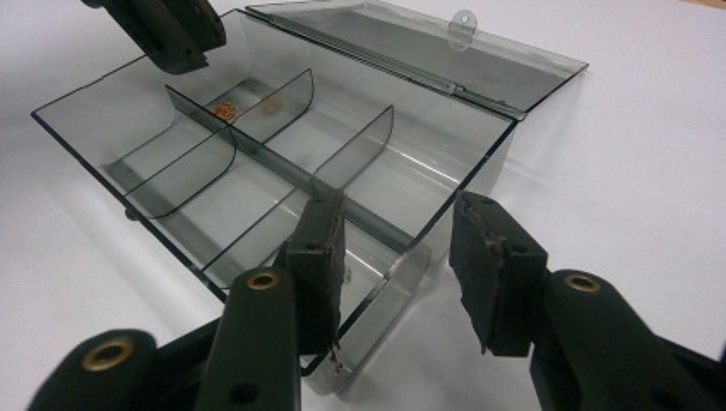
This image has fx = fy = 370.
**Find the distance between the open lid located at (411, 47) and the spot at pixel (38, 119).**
Around 221 millimetres

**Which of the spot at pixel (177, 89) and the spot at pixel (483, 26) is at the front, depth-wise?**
The spot at pixel (177, 89)

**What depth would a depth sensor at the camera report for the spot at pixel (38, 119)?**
Around 167 millimetres

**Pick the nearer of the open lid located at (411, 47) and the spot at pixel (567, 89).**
The spot at pixel (567, 89)

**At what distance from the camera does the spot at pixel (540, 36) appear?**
Around 267 millimetres

